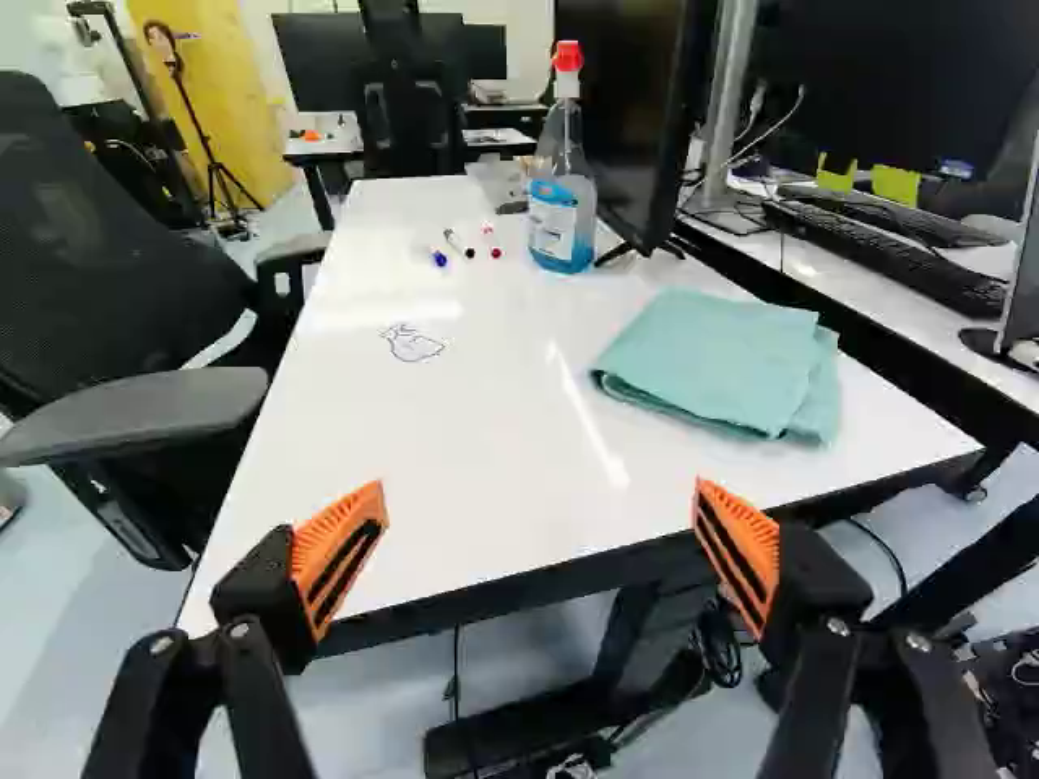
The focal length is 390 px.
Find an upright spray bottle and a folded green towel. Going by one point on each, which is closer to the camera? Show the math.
Upright spray bottle: at (562, 229), depth ≈ 55.4 cm
Folded green towel: at (716, 362), depth ≈ 37.5 cm
Compare the depths: 37.5 < 55.4
Closer to the camera: folded green towel
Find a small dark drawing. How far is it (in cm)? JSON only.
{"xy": [416, 346], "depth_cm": 43.3}
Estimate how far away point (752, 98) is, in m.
0.749
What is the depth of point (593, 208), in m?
0.550
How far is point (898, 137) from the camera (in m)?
0.532
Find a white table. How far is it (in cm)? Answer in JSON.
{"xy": [473, 406], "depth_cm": 35.5}
